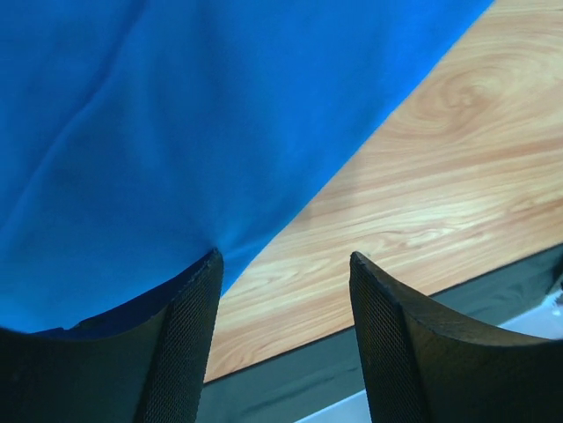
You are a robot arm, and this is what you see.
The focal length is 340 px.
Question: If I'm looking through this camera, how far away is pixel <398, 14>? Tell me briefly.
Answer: 0.114 metres from the camera.

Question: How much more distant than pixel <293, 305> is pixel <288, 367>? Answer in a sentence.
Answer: The gap is 0.042 metres.

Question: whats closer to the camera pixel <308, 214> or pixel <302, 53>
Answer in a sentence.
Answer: The closer one is pixel <302, 53>.

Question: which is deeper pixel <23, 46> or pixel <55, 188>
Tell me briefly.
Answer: Farther: pixel <55, 188>

